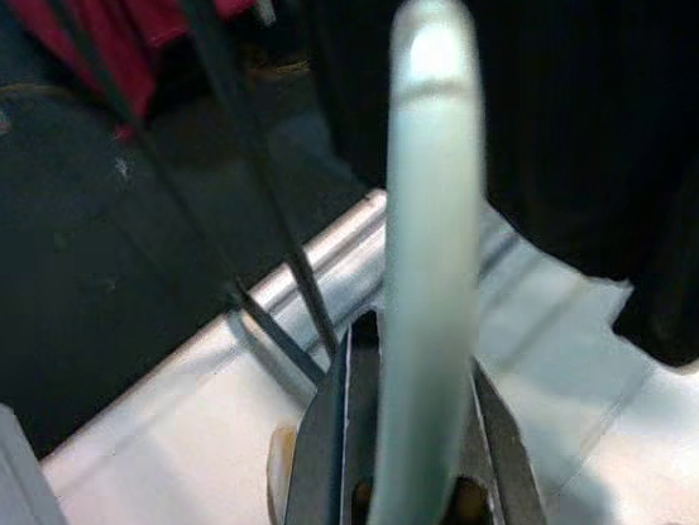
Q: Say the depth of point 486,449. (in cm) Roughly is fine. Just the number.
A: 7
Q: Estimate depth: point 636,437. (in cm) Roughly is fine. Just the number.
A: 79
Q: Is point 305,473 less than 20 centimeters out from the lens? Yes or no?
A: yes
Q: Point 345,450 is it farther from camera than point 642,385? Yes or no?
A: no
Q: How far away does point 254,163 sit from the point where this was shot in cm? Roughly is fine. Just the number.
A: 40
